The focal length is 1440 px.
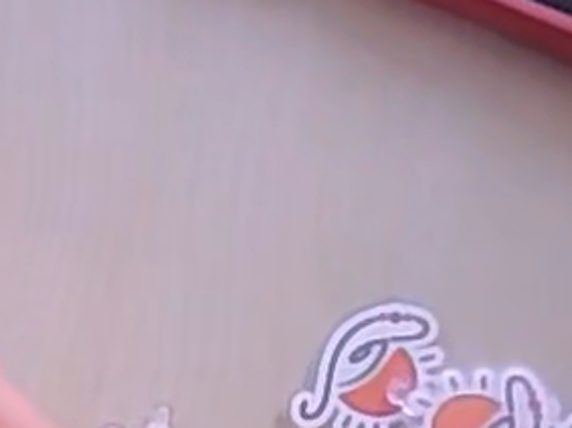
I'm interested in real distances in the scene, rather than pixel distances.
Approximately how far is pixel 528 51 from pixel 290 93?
60 millimetres

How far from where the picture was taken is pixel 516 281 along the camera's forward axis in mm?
338

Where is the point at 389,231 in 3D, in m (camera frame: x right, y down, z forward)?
(0.024, 0.004, 0.341)

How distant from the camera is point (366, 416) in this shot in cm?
32.1

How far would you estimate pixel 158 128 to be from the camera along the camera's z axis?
14.04 inches

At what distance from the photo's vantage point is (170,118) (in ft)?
1.176

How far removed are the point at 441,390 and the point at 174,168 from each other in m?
0.084

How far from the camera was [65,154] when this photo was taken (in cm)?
35.4

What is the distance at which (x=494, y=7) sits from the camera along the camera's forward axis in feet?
1.194

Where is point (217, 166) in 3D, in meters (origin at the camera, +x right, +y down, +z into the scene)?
(-0.017, -0.011, 0.350)

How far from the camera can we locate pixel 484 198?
0.348m

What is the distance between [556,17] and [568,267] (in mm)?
64

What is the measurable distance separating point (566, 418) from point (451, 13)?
4.26 inches

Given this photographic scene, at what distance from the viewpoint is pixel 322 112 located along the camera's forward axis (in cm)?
35.7

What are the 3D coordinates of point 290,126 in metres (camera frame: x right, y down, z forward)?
(0.001, -0.021, 0.354)

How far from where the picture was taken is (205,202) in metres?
0.346
